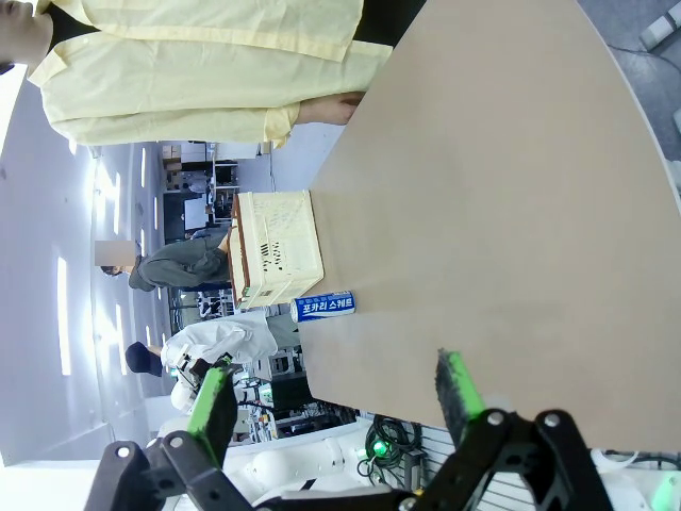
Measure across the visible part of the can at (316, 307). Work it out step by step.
Physical size ≈ 13.7 cm
Edge pixels: (291, 311), (355, 302)
Apparent size = √((355 - 291)² + (311 - 302)²) = 65 px
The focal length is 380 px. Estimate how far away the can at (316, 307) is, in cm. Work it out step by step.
Distance from the camera = focal length × physical size / apparent size = 380 × 13.7 / 65 = 80.1 cm
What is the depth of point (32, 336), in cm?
228.0
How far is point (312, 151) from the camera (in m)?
2.896
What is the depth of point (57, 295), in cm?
285.7
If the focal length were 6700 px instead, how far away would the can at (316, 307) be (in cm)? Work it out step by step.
Distance from the camera = focal length × physical size / apparent size = 6700 × 13.7 / 65 = 1412.2 cm
